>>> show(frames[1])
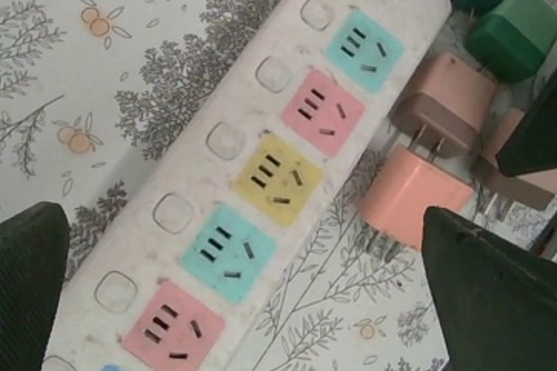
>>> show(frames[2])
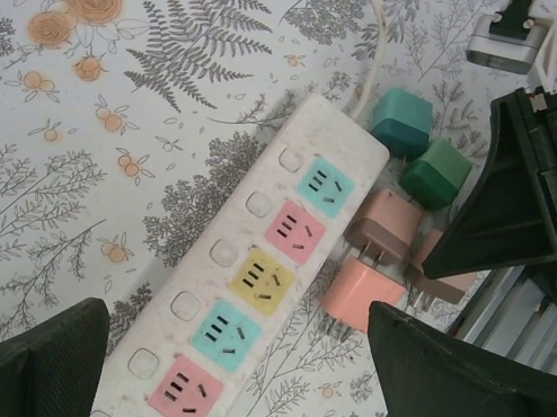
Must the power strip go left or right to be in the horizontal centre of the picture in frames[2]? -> right
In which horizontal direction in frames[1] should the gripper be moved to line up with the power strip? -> left
